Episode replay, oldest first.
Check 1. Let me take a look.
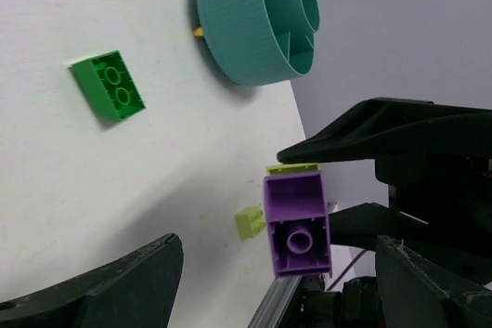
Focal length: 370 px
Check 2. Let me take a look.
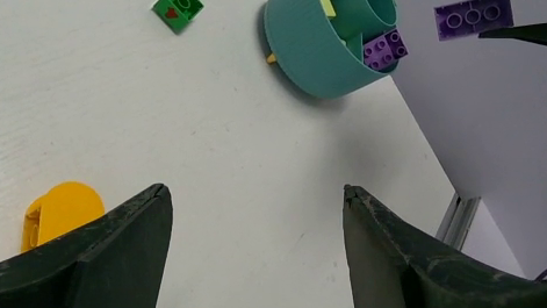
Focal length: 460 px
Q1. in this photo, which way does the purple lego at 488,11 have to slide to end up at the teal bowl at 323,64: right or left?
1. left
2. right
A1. 1.

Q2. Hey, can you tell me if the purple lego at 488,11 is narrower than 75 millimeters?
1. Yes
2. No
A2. 1.

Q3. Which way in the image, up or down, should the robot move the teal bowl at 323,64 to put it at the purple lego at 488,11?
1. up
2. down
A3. 1.

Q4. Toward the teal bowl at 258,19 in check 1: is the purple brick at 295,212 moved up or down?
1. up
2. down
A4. 1.

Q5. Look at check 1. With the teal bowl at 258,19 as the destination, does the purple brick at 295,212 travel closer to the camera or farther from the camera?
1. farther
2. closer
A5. 1.

